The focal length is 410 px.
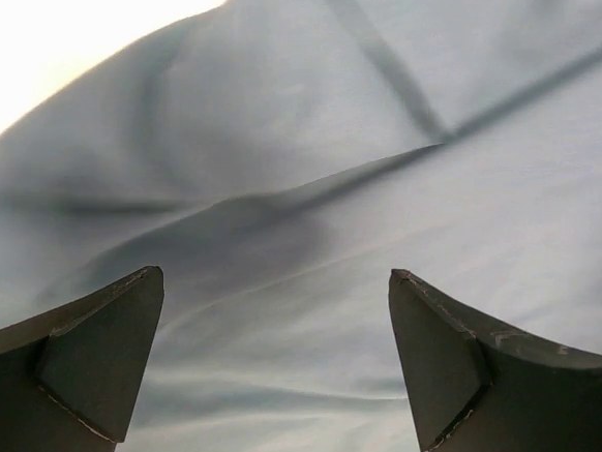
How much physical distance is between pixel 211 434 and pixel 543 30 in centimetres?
31.0

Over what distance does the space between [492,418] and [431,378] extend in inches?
1.25

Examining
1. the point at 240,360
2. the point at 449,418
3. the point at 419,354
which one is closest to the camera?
the point at 449,418

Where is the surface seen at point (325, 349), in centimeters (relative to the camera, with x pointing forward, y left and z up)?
(26.6, -1.6, -8.1)

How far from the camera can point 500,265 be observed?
270 mm

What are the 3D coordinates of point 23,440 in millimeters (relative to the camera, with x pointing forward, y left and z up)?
(73, 52, -40)

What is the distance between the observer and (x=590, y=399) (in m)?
0.051

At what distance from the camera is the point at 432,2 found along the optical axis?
7.19 inches

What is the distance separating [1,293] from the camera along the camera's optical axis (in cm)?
19.3

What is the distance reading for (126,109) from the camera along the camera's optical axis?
171mm

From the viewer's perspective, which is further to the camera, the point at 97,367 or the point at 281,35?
the point at 281,35

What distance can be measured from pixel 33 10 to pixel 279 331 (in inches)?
7.76

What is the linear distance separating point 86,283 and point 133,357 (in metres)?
0.099

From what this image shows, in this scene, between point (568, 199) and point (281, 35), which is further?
point (568, 199)

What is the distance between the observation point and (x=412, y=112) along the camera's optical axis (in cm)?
20.5

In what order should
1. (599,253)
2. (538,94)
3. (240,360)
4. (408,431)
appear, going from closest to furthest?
1. (538,94)
2. (240,360)
3. (599,253)
4. (408,431)

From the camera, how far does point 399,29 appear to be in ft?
0.606

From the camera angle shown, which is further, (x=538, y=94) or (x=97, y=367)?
(x=538, y=94)

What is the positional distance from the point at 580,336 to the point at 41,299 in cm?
38.7

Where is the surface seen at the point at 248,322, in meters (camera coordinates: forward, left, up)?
(0.240, 0.031, -0.057)

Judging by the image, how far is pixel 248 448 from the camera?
0.293 m

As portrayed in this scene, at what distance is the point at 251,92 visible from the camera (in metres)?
0.181
